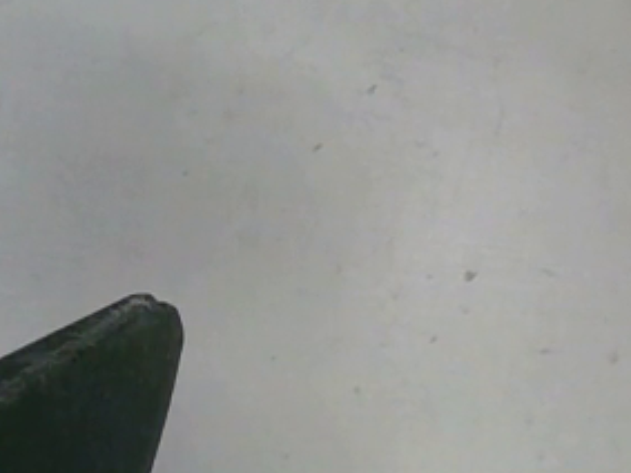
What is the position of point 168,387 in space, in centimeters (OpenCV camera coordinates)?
(-2.2, 2.3, 15.7)

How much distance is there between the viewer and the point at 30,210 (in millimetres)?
313

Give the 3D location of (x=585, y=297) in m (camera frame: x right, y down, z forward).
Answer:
(0.123, 0.028, 0.428)

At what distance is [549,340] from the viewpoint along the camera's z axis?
0.417 m

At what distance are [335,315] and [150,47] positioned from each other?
0.115 m

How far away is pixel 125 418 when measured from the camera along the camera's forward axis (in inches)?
5.42

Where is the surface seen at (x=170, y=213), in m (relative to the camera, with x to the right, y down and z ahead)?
(-0.046, -0.008, 0.335)

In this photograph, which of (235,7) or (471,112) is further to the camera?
(471,112)

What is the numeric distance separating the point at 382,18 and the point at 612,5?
13.6 centimetres

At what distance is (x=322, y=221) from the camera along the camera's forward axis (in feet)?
1.192

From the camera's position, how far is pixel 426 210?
0.387m

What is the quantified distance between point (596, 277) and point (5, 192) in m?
0.254

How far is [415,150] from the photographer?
0.385 m

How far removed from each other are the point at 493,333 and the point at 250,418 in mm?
113

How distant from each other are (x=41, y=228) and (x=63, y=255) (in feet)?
0.035

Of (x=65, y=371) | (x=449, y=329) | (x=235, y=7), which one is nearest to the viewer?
(x=65, y=371)

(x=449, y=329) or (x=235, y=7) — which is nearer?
(x=235, y=7)

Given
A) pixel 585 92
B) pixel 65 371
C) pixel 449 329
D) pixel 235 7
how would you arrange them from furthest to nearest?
pixel 585 92 > pixel 449 329 > pixel 235 7 > pixel 65 371

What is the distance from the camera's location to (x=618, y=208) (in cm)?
44.2

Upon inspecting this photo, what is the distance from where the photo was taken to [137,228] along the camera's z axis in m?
0.329

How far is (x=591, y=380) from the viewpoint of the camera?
1.404 ft

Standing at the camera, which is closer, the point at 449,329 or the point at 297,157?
the point at 297,157

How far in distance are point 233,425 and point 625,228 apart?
21.3 cm
